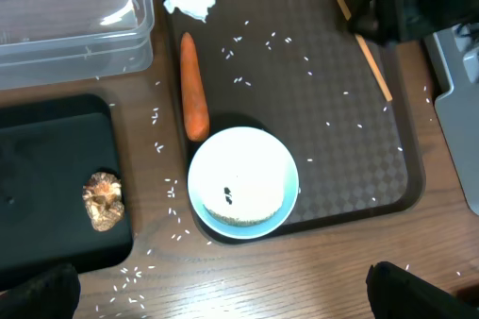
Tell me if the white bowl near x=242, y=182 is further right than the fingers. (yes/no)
yes
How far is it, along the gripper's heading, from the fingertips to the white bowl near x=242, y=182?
248 mm
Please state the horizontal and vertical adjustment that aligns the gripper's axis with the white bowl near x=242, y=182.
right by 21 mm / down by 100 mm
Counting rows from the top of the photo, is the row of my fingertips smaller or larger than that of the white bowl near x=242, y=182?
larger
